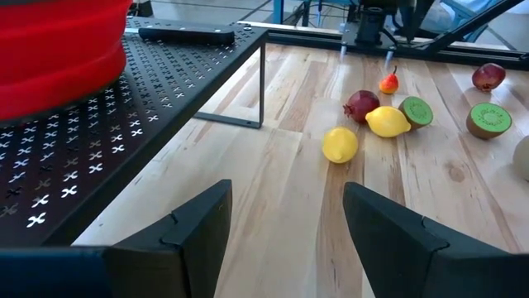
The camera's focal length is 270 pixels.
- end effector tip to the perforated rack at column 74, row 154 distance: 11.9 centimetres
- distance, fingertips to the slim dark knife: 23.4 centimetres
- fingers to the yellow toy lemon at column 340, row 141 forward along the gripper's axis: 21.2 centimetres
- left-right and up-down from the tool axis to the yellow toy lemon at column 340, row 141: Right: 7.9 centimetres and down: 4.3 centimetres
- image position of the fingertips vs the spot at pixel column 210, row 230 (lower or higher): Higher
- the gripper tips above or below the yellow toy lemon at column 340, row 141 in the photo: Below
